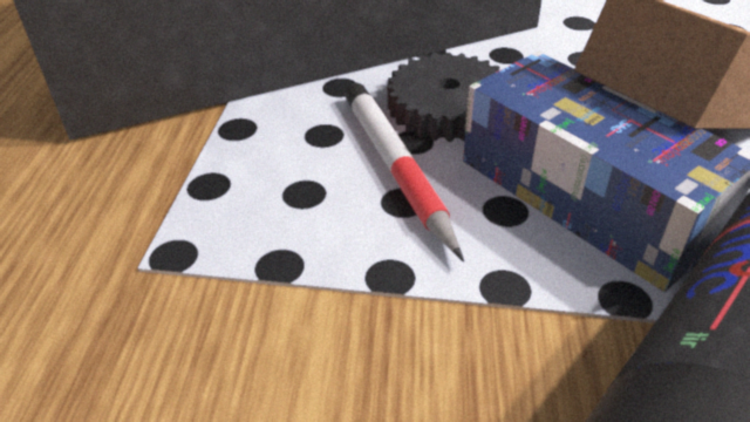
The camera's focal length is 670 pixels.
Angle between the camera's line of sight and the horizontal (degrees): 43
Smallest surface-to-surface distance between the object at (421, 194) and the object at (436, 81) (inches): 0.2
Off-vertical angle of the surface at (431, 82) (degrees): 90
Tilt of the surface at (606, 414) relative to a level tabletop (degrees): 60
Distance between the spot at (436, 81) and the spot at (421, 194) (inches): 2.9
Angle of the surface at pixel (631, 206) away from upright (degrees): 0
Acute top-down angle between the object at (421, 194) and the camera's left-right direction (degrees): 70
